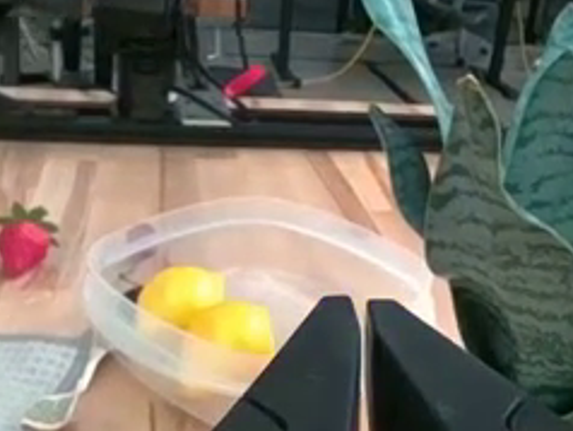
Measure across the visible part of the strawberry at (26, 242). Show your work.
Actual span ≈ 4.2 cm
Endpoints: (26, 208), (26, 273)
Span in the image = 273 - 208 = 65 px
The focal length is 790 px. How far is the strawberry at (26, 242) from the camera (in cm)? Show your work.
Depth = focal length · actual span / span in the image = 790 · 4.2 / 65 = 51.0 cm
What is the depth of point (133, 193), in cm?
63.2
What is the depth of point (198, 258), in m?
0.479
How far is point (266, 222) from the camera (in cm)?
50.2
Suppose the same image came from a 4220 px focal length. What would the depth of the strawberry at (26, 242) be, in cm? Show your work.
Depth = focal length · actual span / span in the image = 4220 · 4.2 / 65 = 272.7 cm
